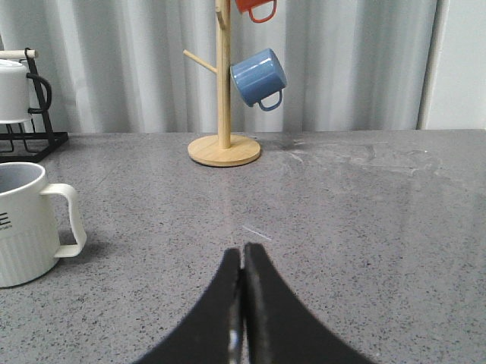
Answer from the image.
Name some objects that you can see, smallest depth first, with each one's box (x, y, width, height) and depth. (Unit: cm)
white mug: [0, 162, 87, 125], 34.3 cm
blue mug: [230, 49, 57, 62], 55.1 cm
wooden mug tree: [184, 0, 77, 167], 63.7 cm
black wire dish rack: [0, 48, 68, 115], 71.6 cm

